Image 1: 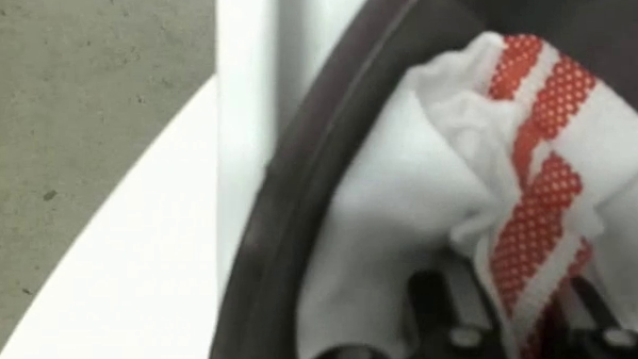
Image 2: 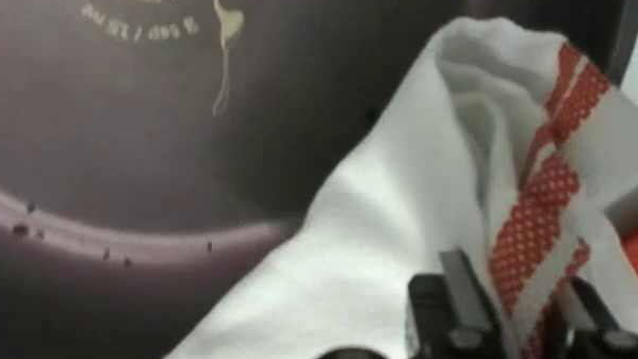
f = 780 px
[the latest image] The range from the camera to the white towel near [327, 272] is 169 millimetres.
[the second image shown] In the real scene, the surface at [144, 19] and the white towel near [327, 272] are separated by 154 millimetres, point to point.
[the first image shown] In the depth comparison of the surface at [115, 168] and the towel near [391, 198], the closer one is the towel near [391, 198].
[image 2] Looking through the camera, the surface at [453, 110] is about 164 millimetres away.
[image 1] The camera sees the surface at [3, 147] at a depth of 992 millimetres.
